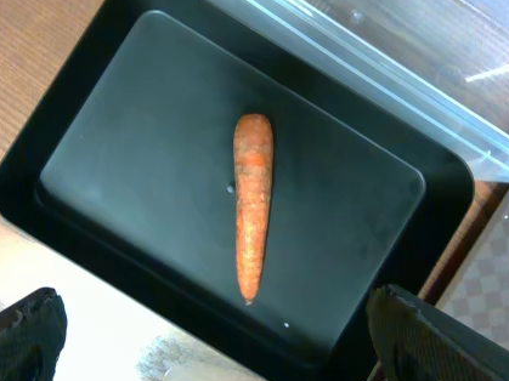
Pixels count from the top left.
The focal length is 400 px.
Q: Length of the carrot, in centimeters? Tell me briefly.
A: Around 12.8 cm, longest side.
Q: In the real world, how wide is the carrot, in centimeters? Tell me briefly.
A: The carrot: about 2.1 cm.
Q: How far is the black tray from me, looking through this camera, in centimeters? Tell me briefly.
A: Looks like 28.5 cm.
Q: Tell me how far into the scene the carrot sits, measured from the camera. (in centimeters) Tell me briefly.
A: Approximately 26.2 cm.
